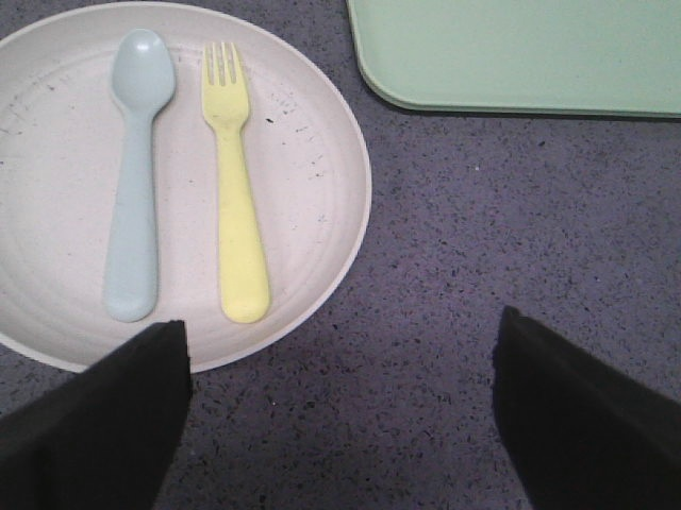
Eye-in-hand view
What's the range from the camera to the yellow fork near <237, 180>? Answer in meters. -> 0.263
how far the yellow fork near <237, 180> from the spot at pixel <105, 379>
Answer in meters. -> 0.186
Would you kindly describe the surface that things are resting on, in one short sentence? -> It is a dark, purplish-grey surface with fine speckles.
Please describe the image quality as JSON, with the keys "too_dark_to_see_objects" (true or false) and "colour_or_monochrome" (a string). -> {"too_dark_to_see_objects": false, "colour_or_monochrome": "colour"}
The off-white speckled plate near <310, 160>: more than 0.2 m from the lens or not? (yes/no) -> yes
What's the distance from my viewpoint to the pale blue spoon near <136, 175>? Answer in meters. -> 0.257
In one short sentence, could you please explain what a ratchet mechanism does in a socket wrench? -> It lets the handle swing back freely while turning the fastener in only one direction.
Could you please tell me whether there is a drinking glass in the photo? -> No, there isn't.
